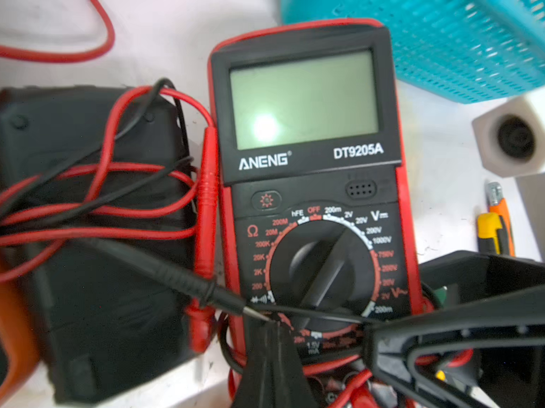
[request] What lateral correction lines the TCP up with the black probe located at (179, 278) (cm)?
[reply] 3.7 centimetres left
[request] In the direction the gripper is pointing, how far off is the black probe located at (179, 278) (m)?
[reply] 0.010 metres
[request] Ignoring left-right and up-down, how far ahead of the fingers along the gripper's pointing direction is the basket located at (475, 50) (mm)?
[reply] 161 millimetres
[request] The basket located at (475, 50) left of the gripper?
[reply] No
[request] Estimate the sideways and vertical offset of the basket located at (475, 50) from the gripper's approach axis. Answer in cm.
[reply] 16.4 centimetres right, 10.6 centimetres up
